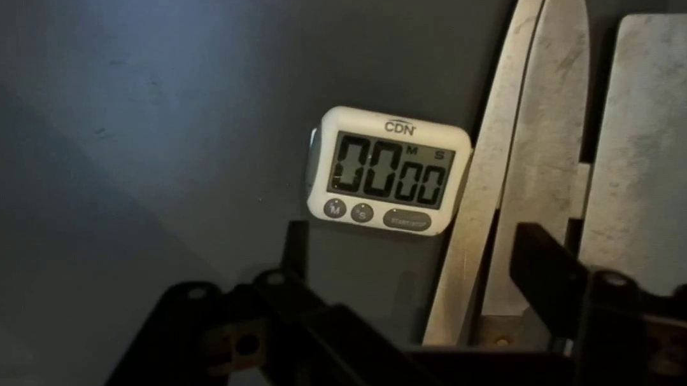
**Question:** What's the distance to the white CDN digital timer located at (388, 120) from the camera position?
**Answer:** 23.8 centimetres

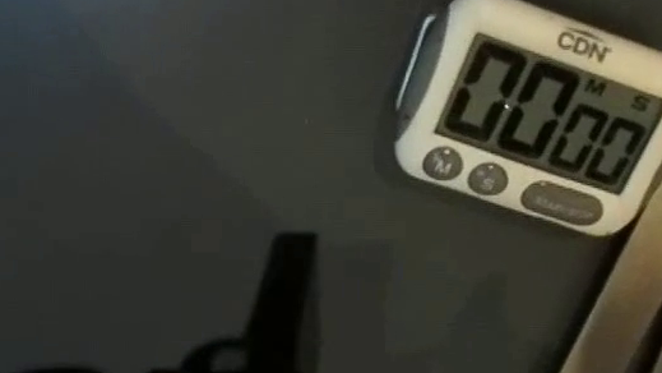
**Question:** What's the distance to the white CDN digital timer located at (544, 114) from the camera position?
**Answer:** 27.6 centimetres

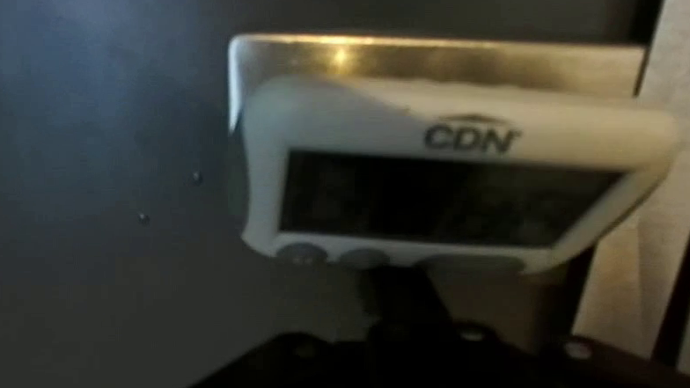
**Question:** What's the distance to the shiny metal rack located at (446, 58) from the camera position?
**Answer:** 13.5 centimetres

